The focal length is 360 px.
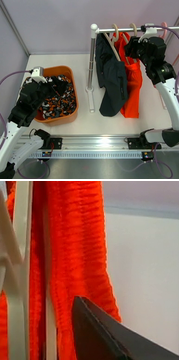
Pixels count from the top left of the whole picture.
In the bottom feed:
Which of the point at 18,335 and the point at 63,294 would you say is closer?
the point at 18,335

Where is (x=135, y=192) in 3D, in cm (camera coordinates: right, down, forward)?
(7.9, -13.7, 65.9)

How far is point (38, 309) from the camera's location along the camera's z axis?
23.4 cm

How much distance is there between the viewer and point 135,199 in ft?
2.208

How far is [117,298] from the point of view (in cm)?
60.7

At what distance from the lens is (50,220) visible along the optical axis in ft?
0.756

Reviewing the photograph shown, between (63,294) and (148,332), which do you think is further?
(148,332)

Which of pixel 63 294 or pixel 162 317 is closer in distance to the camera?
pixel 63 294

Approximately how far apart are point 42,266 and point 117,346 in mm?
152

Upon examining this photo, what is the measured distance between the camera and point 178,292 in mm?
614

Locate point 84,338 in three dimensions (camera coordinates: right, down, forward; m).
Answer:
(-0.002, 0.023, 0.125)

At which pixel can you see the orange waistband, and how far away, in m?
(66, 273), 0.225 m

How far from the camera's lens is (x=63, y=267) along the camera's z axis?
0.226 metres

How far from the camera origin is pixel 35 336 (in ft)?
0.741

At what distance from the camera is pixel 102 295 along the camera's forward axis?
208mm

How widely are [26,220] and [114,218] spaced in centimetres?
52.8

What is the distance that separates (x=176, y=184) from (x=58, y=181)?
0.451 metres

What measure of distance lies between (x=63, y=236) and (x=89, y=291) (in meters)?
0.038
